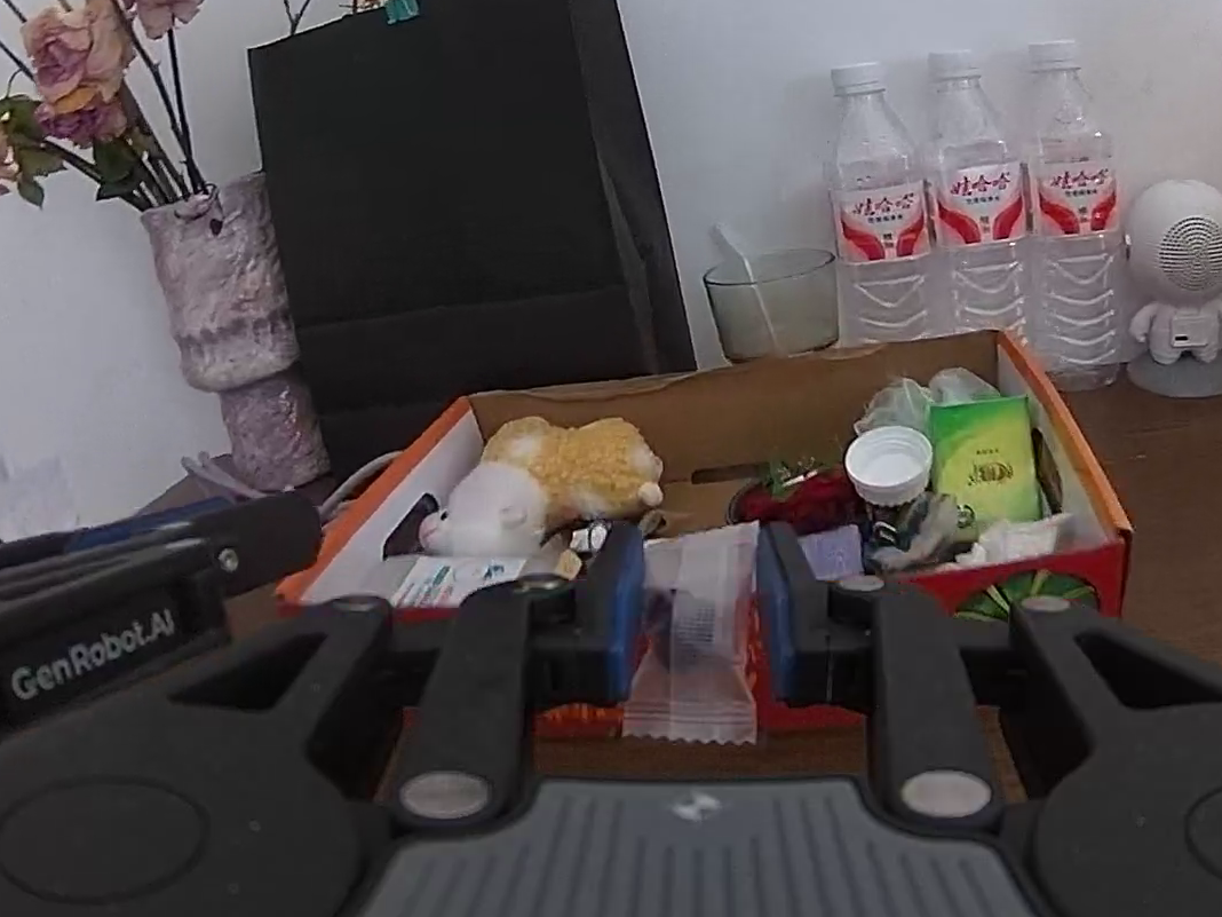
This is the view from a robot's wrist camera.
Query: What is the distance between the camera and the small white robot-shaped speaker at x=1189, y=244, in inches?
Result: The small white robot-shaped speaker at x=1189, y=244 sits about 17.9 inches away.
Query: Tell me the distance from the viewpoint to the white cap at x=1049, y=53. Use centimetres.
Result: About 47.4 centimetres from the camera.
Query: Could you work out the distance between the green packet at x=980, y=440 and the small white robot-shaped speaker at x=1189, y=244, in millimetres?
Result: Roughly 212 millimetres.
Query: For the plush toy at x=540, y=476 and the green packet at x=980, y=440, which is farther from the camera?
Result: The plush toy sits farther back.
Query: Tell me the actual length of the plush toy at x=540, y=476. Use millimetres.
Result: Somewhere around 126 millimetres.
